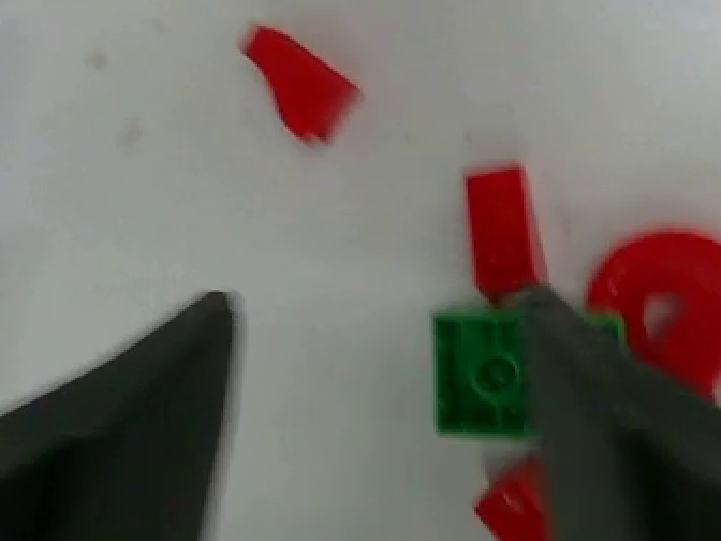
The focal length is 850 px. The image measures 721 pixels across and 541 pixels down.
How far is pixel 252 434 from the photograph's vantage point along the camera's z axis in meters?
0.267

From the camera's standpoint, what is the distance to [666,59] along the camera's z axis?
0.693 feet

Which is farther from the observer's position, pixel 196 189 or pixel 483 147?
pixel 196 189

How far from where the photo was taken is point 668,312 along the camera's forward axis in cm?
21.1

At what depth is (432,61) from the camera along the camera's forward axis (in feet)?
0.764

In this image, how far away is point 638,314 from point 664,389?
12.5cm

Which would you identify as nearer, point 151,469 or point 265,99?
point 151,469

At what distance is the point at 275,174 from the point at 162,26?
2.37 inches

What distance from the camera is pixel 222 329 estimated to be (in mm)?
142

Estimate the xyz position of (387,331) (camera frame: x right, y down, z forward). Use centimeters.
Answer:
(0.8, 1.7, 24.7)

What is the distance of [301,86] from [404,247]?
5.4 centimetres

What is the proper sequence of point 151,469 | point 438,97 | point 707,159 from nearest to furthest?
point 151,469, point 707,159, point 438,97

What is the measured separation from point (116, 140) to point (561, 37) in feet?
0.467

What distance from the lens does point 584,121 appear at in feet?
0.723

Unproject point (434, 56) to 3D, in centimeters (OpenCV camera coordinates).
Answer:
(2.1, -6.0, 23.3)

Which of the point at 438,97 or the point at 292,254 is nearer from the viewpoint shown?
the point at 438,97

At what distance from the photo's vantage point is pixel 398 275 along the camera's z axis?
0.800 ft

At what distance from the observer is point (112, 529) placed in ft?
0.304

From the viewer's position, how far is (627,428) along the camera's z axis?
0.279ft

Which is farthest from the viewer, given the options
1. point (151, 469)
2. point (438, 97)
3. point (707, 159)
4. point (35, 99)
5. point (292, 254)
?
point (35, 99)

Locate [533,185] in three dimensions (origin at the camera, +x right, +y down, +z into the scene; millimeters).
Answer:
(47, -23, 227)

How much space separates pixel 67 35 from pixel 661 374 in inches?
9.22

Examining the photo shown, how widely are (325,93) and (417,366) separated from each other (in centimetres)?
8.1
